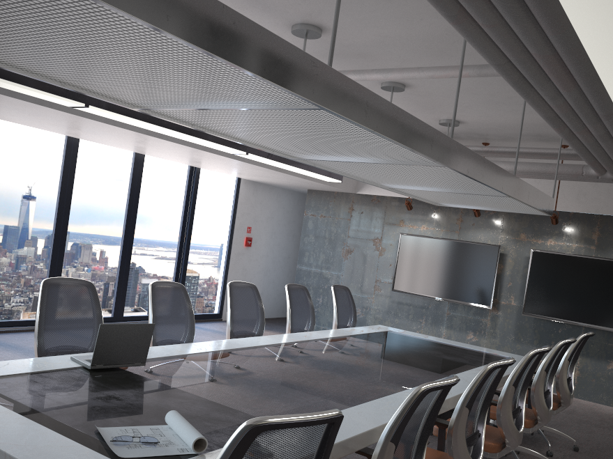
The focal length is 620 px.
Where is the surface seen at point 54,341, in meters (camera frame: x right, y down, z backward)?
(-1.70, 0.76, -4.14)

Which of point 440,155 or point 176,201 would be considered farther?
point 176,201

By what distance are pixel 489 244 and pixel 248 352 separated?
18.1ft

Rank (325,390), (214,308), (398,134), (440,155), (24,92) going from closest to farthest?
(398,134) → (325,390) → (440,155) → (24,92) → (214,308)

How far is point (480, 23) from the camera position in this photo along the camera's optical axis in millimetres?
2969

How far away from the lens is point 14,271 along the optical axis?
301 inches

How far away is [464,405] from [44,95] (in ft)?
11.8

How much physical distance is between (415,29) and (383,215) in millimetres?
5767

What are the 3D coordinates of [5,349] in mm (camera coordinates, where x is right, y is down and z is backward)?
(-3307, 1324, -6693)

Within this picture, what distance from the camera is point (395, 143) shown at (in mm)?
3591

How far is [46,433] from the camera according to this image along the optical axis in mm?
2470

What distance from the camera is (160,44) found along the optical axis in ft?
7.46

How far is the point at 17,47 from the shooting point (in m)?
2.60

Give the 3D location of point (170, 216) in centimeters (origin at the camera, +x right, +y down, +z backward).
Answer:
(-215, -21, -975)

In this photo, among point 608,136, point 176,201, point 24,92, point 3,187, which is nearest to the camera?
point 24,92

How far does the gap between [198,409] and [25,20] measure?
76.3 inches

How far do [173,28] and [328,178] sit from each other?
581 cm

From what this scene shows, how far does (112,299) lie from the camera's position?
29.4 ft

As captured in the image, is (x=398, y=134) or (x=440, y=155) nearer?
(x=398, y=134)

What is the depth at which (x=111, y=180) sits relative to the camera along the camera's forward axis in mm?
8733

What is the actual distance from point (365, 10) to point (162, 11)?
274 cm

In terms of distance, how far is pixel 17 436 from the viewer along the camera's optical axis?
2.40m

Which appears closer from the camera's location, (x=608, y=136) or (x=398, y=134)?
(x=398, y=134)
